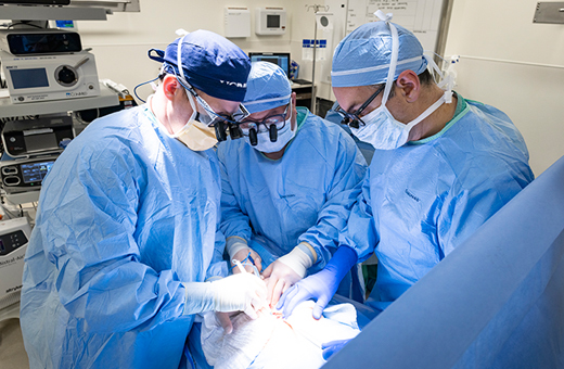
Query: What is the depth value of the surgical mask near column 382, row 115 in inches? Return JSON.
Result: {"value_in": 46.3}
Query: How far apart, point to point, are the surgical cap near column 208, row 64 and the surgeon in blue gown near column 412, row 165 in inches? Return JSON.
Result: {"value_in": 23.3}
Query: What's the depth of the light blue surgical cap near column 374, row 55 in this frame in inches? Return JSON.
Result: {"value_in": 44.1}
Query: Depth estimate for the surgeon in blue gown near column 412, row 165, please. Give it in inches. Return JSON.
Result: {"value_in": 47.5}
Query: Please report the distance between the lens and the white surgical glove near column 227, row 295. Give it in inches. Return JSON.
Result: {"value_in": 47.1}
